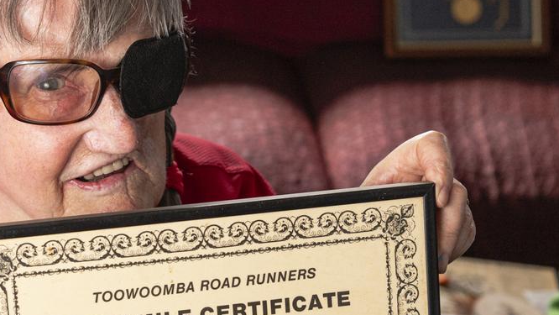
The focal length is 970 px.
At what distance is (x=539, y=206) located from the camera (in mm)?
2122

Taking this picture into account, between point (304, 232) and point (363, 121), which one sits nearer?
point (304, 232)

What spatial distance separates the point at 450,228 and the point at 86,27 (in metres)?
0.43

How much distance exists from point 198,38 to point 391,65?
0.52m

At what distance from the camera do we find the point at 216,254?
0.88 meters

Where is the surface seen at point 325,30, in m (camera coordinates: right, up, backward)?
(0.12, 0.34, -2.66)

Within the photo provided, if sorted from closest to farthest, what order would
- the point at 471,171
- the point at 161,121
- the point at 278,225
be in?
1. the point at 278,225
2. the point at 161,121
3. the point at 471,171

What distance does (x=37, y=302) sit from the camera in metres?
0.85

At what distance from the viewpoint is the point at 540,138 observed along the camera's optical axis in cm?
219

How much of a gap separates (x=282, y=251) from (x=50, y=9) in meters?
0.34

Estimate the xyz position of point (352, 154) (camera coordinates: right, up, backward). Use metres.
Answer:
(0.16, 0.01, -2.16)

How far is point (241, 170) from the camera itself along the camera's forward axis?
55.0 inches

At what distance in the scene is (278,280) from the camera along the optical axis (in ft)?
2.96

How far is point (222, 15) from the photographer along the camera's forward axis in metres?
2.61

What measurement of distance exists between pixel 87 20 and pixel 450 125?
4.50 feet

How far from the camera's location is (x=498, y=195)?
211 cm

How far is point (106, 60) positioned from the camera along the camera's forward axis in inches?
39.2

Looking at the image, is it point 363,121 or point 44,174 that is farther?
point 363,121

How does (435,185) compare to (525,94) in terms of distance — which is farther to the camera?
(525,94)

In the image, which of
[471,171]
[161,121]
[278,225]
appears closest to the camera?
[278,225]

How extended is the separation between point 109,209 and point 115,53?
17 cm

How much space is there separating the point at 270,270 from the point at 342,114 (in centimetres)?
145

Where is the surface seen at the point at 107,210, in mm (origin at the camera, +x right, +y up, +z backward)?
(-189, -58, -1056)
